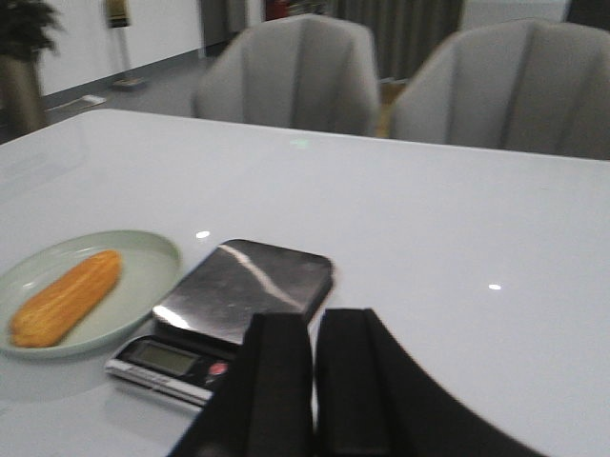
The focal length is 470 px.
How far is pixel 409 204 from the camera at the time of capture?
67.0 cm

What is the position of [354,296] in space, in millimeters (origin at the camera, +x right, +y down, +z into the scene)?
(55, 84, 498)

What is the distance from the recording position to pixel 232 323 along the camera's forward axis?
16.29 inches

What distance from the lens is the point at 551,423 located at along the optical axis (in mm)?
363

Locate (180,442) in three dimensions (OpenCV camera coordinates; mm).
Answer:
(-18, 33, 70)

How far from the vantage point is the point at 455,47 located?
1053 mm

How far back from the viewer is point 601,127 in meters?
0.90

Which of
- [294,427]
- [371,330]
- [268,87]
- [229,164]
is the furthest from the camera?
[268,87]

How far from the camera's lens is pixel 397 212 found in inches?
25.60

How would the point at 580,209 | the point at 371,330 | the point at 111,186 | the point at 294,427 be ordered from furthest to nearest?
the point at 111,186 > the point at 580,209 > the point at 371,330 > the point at 294,427

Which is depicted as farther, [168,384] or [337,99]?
[337,99]

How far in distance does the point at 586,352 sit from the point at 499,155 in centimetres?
45.0

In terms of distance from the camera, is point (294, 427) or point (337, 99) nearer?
point (294, 427)

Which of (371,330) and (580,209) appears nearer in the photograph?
(371,330)

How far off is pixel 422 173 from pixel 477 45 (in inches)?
18.32

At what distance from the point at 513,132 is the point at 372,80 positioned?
33.7cm

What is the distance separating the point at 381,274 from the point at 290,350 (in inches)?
17.56

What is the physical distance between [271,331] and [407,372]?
31 mm

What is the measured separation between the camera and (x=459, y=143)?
109.7 cm

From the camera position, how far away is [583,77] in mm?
945

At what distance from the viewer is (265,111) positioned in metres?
1.26

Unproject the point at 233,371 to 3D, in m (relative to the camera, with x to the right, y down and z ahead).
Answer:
(-0.013, 0.029, 0.088)

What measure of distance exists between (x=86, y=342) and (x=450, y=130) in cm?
91.7
